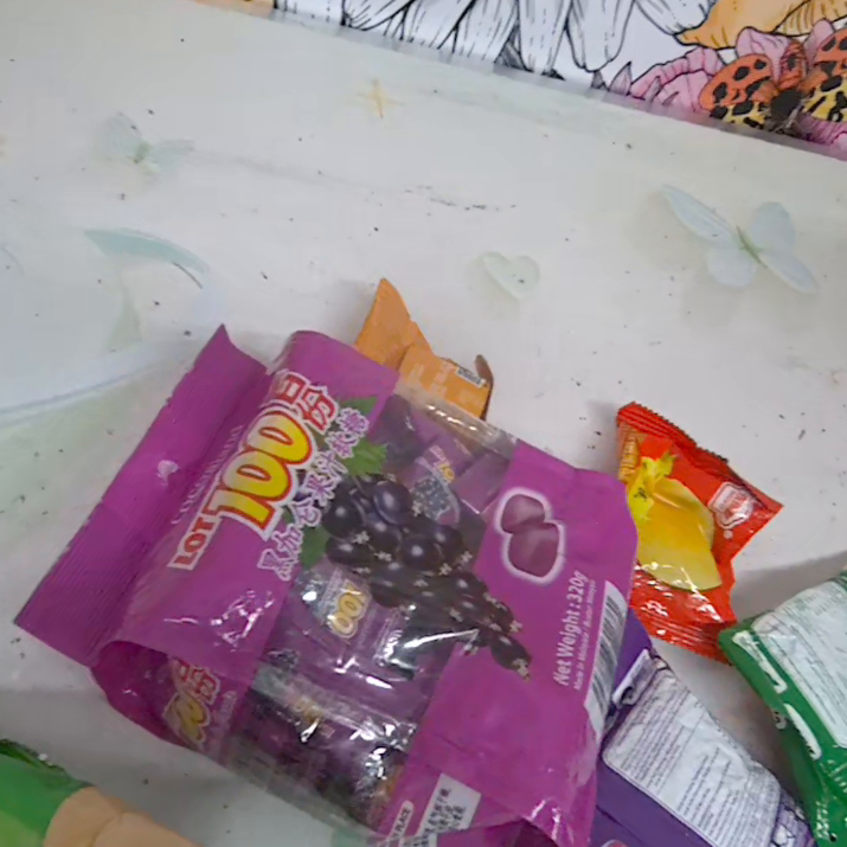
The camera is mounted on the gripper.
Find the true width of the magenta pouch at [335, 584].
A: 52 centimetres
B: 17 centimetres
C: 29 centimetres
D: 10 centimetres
B
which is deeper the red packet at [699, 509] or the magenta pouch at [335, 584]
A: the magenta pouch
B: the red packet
B
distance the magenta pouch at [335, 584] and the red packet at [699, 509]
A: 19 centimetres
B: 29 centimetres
A
